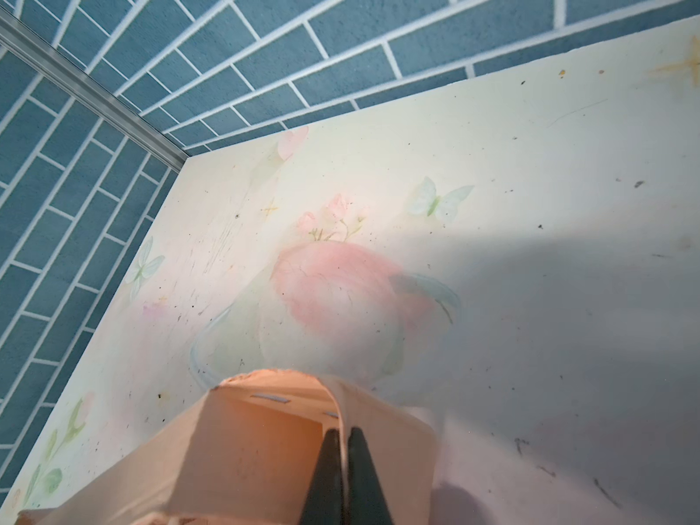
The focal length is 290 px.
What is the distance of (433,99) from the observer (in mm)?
272

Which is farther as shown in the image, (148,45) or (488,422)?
(148,45)

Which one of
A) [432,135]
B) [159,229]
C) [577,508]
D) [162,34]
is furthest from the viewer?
[159,229]

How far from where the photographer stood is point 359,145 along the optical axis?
0.985 ft

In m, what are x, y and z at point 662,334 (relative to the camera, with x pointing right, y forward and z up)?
(0.136, 0.132, -0.029)

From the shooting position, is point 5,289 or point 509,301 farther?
point 5,289

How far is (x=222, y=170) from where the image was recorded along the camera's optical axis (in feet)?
1.51

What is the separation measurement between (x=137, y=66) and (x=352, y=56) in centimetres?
33.5

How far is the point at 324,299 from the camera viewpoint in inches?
9.48

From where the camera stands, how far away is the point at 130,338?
1.304ft

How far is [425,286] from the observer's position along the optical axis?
0.652 ft

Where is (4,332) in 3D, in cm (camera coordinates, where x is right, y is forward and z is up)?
(-53.0, 43.2, -9.9)

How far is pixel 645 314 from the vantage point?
13.8 cm

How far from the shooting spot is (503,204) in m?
0.20

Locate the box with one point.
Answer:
(259,454)

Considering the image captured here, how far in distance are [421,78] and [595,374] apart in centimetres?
26.2

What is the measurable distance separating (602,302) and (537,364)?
41mm

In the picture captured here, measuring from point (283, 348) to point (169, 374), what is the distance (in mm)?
167
